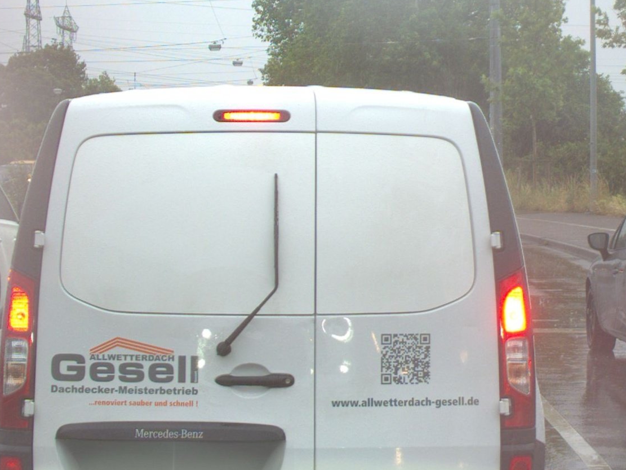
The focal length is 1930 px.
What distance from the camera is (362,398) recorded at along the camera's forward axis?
18.9 ft

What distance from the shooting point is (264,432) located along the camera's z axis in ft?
19.0

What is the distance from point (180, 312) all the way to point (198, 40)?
811mm

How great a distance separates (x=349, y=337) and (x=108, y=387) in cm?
73

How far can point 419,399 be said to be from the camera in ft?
19.0

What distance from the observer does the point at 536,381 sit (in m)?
5.91

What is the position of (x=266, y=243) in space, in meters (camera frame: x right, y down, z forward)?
(-0.14, 0.03, 5.79)

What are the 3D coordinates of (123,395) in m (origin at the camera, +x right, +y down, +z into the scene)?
(-0.56, 0.48, 5.80)

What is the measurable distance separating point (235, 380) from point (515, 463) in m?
0.88

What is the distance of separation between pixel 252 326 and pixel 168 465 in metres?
0.49

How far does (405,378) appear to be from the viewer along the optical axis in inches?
227

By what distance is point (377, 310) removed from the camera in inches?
228

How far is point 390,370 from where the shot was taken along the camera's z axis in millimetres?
5784

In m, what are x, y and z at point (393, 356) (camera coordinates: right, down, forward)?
(0.24, 0.36, 5.78)

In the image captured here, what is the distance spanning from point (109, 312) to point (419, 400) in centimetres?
97

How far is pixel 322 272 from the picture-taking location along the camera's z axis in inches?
227

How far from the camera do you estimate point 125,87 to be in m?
5.79

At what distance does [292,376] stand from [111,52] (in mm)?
1102
